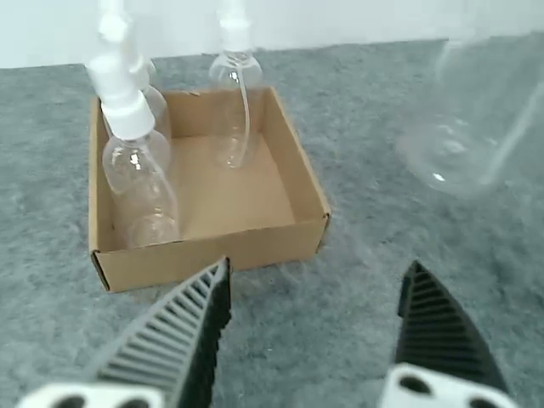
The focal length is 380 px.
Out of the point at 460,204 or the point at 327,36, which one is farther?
the point at 327,36

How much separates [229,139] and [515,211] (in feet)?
0.910

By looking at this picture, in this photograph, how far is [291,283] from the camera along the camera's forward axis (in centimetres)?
29.6

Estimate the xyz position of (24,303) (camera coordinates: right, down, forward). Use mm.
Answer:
(-178, 69, 277)

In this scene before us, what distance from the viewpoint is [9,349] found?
256mm

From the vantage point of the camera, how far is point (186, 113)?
37.8cm

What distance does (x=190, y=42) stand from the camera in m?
0.517

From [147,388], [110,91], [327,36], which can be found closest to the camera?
[147,388]

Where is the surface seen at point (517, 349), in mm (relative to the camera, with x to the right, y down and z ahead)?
(177, 103, 276)

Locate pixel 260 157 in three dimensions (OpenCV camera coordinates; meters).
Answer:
(-0.011, -0.050, 0.389)

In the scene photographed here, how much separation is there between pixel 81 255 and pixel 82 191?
0.224ft

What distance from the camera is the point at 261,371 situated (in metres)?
0.250

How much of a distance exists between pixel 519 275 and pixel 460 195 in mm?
89

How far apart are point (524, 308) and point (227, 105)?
0.297 metres

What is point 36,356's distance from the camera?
255mm

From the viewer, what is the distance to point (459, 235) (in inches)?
13.29

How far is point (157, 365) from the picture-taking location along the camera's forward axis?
82 millimetres

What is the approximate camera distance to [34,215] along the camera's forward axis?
1.072 feet

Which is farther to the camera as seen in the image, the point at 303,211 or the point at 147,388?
the point at 303,211

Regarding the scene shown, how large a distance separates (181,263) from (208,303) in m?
0.177

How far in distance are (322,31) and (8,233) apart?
18.30 inches

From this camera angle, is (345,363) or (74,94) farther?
(74,94)

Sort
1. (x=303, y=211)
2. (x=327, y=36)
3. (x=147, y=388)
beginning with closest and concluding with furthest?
(x=147, y=388)
(x=303, y=211)
(x=327, y=36)
